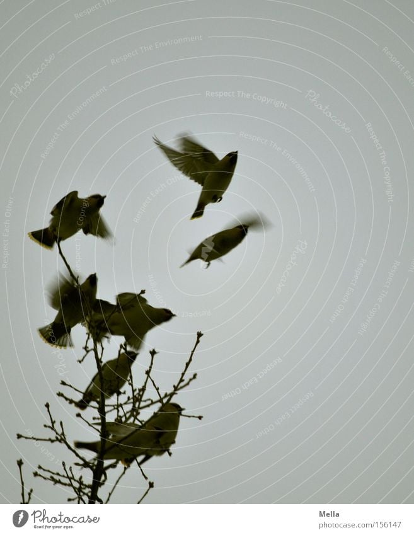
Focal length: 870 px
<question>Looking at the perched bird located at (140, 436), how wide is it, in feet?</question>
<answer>0.2 ft.</answer>
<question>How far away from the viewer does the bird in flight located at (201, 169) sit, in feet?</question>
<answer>5.4 ft.</answer>
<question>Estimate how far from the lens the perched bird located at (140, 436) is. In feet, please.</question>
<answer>4.6 ft.</answer>
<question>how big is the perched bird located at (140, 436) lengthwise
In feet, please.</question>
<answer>0.6 ft.</answer>
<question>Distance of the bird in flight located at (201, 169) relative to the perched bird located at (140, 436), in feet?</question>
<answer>1.7 ft.</answer>
